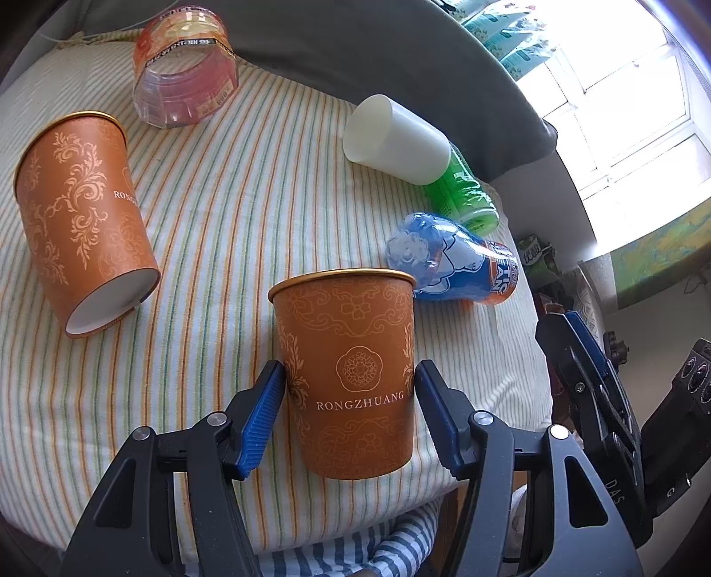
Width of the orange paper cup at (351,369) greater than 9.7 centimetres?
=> no
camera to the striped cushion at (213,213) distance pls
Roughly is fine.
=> 15 centimetres
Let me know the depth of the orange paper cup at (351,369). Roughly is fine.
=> 10 centimetres
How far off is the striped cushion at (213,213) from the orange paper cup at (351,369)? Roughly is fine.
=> 13 centimetres
